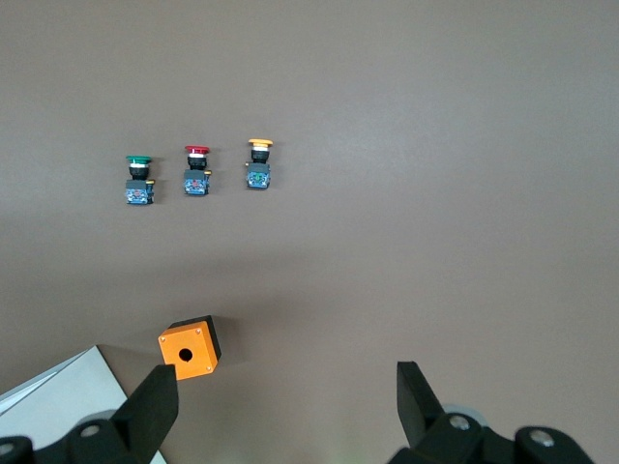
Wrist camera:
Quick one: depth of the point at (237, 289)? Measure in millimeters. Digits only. 650
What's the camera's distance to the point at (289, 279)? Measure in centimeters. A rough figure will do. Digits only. 65
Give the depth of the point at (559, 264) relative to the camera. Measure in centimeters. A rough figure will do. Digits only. 65
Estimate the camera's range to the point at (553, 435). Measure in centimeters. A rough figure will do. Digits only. 9
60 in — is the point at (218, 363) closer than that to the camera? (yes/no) yes
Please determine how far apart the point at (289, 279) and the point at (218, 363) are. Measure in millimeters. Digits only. 200
